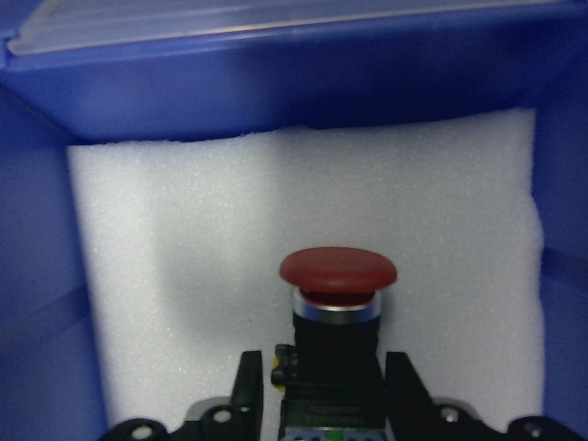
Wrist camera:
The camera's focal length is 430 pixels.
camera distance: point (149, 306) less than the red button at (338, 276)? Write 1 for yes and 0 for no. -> 0
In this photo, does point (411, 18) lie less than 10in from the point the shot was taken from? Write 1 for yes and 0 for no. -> 1
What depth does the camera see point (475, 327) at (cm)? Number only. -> 16.3
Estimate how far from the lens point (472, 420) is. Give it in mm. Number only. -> 109
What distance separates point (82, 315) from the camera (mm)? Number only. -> 158
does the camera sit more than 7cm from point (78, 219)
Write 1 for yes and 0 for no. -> 1
